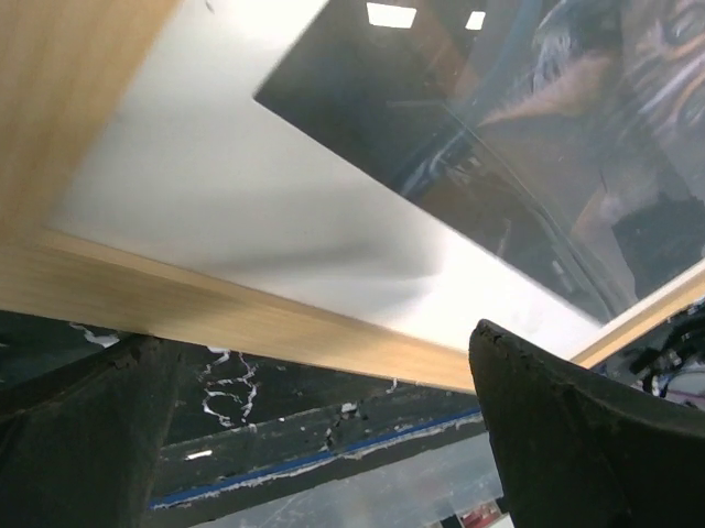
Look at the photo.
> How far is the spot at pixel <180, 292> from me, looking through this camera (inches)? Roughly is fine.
5 in.
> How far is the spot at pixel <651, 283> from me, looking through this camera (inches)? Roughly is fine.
10 in.
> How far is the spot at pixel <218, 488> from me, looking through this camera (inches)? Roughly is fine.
11 in.
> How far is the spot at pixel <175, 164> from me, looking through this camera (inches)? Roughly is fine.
4 in.
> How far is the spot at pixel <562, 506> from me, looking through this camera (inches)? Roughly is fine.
4 in.
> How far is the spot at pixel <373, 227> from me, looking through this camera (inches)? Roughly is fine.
6 in.
